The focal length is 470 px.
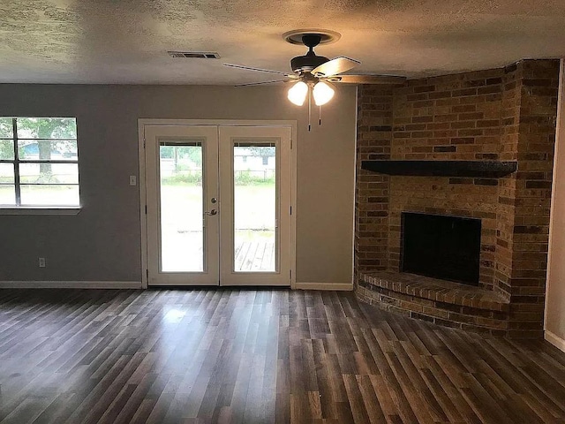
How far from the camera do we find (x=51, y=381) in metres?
3.20

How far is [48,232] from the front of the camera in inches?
215

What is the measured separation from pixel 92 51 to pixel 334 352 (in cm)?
298

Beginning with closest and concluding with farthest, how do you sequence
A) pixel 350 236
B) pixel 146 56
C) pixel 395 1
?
pixel 395 1 < pixel 146 56 < pixel 350 236

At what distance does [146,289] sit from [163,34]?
329 centimetres

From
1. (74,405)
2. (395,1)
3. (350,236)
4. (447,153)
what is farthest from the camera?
(350,236)

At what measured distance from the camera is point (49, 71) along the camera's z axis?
446cm

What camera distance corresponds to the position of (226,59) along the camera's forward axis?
385 cm

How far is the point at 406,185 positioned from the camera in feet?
16.3

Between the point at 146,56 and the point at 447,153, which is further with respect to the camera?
the point at 447,153

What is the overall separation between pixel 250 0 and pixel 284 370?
243 cm

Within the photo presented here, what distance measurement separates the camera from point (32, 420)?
2.71 meters

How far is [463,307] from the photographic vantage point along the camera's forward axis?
4.20 metres

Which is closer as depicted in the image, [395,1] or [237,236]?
[395,1]

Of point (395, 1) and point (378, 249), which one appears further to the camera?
point (378, 249)

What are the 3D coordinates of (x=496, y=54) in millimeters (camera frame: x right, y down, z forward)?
(1641, -1208, 3613)

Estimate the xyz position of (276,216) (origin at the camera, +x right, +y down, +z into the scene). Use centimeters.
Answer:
(-7, 6, 543)

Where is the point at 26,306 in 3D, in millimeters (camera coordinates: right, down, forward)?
(-2627, 963, 4828)

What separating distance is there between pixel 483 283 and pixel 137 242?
12.3ft

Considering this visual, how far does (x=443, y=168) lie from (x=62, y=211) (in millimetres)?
4170

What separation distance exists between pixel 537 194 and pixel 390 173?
1383 mm

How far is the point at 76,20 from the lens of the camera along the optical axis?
279 centimetres

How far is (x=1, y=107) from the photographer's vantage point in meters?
5.30
